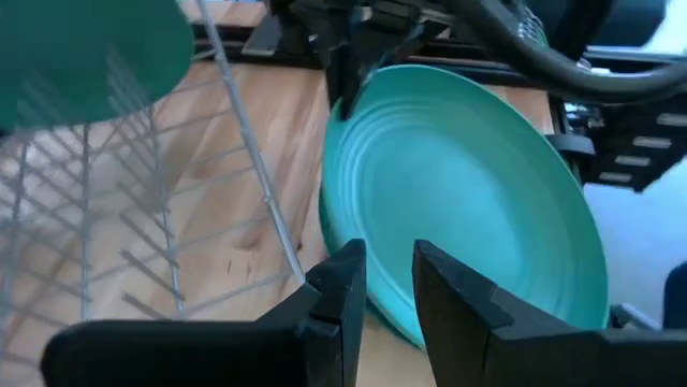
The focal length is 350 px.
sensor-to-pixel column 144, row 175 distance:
0.43 meters
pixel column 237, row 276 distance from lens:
0.35 meters
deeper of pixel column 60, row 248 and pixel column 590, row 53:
pixel column 590, row 53
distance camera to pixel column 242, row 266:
0.36 meters
